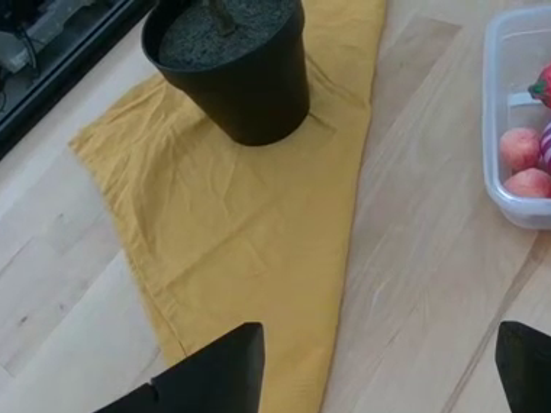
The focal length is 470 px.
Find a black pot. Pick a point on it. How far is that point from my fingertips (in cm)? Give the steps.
Where the fingertips would meet: at (385, 347), depth ≈ 11.0 cm
Black pot: at (248, 92), depth ≈ 33.2 cm
Ahead = object depth − fingertip depth = 33.2 − 11.0 = 22.2 cm
Right of the fingertips ≈ -7.6 cm
Down from the fingertips ≈ -14.2 cm
Total distance = √(ahead² + right² + down²) = √(22.2² + (-7.6)² + (-14.2)²) = 27.4 cm
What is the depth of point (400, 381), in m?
0.28
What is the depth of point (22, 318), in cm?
36.9
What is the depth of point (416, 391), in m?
0.28
